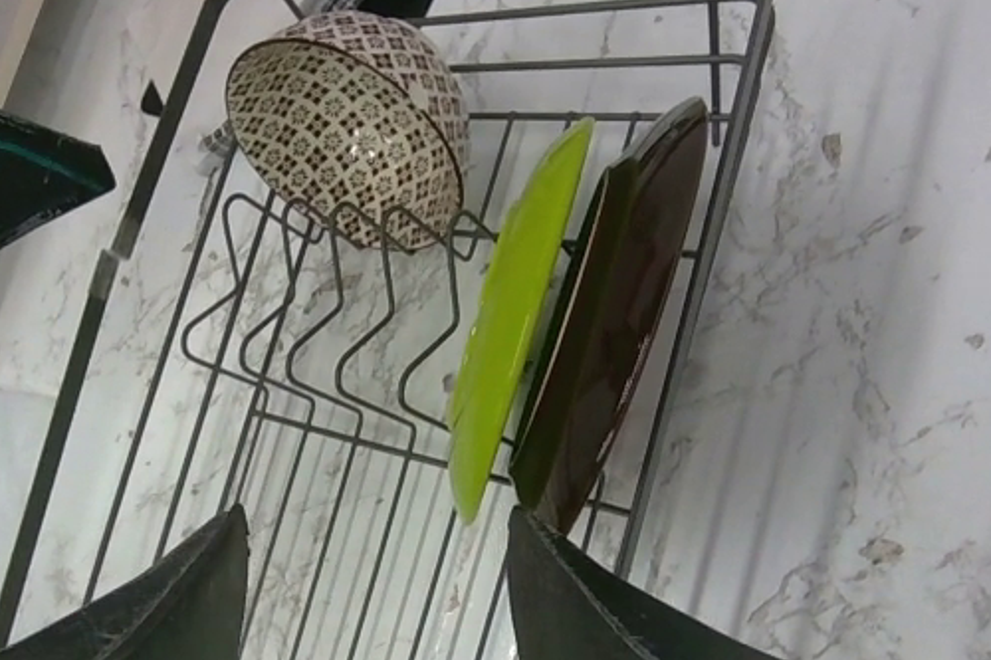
What's the depth to the patterned bowl seen at (x=343, y=106)?
Options: 24.5 in | 46.7 in | 12.9 in | 6.8 in
12.9 in
Lateral offset, tool tip to the patterned bowl seen at (x=343, y=106)?
0.6 in to the left
so is the lime green plate seen at (x=524, y=254) left of the tool tip or what
Options: No | Yes
No
How much approach distance remains between the fingertips and the lime green plate seen at (x=524, y=254)?
Options: 4.0 in | 2.4 in | 1.5 in | 0.9 in
4.0 in
